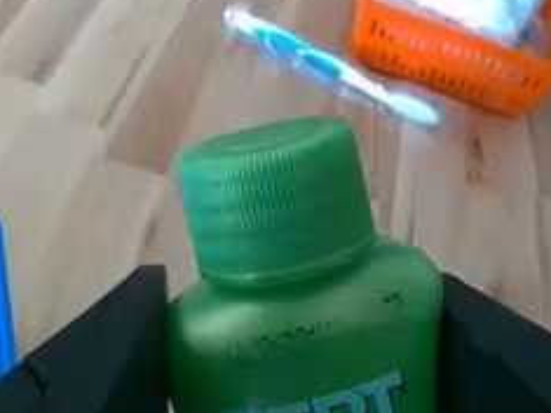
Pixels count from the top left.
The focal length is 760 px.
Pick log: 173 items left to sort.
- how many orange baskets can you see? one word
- One
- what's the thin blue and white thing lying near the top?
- a toothbrush
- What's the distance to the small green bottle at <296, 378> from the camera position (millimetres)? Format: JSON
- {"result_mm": 87}
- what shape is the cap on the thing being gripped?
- It's a short cylinder with a flat top and ridged sides.
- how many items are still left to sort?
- There are 173 items left to sort.
